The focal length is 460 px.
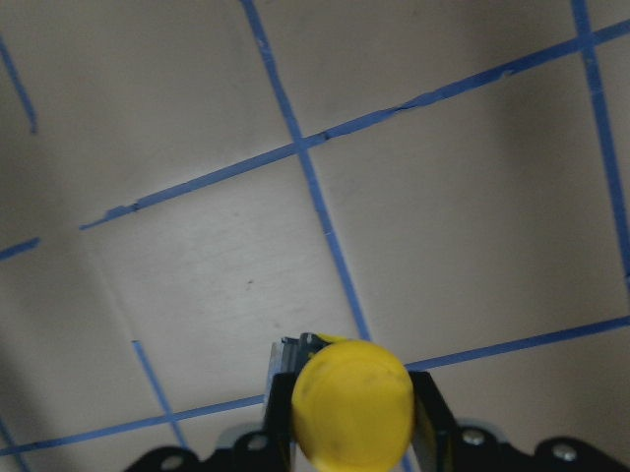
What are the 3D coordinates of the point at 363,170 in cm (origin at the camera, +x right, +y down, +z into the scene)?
(4.1, -5.8, 40.4)

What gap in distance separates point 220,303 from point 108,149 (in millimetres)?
185

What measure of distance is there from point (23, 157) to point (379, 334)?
0.399 m

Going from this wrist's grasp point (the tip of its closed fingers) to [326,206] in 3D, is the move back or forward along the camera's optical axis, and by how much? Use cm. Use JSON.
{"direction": "forward", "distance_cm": 26.0}

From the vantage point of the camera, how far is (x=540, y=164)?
37.7 cm

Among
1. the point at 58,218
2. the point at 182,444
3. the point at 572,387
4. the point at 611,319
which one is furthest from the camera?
the point at 182,444

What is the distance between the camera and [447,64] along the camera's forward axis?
0.367 meters

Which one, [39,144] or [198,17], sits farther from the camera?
[39,144]

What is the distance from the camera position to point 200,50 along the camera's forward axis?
39.8cm

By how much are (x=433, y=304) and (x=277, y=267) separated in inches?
6.02

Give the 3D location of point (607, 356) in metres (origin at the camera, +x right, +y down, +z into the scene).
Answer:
(0.265, 0.110, 0.415)

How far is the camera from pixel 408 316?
17.22 inches

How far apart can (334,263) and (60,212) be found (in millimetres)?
288

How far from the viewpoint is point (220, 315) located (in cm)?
47.4

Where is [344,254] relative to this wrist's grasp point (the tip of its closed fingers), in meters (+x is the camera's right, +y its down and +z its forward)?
(0.014, -0.041, 0.270)

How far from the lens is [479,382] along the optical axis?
44.4cm

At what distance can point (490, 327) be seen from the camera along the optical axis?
16.79 inches

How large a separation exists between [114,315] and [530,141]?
0.444m

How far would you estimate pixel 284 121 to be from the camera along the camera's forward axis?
0.403 metres

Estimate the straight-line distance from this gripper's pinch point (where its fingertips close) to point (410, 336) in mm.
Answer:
296

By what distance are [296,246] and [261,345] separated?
0.387 ft

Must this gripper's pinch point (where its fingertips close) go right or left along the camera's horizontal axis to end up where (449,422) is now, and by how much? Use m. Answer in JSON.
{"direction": "right", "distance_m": 0.024}

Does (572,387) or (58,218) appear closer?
(572,387)

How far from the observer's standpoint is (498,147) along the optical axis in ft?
1.242

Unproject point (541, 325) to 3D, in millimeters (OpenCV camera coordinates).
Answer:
(205, 82, 417)

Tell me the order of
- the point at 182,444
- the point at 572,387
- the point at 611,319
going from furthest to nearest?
the point at 182,444
the point at 572,387
the point at 611,319

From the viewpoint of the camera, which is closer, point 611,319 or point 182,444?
point 611,319
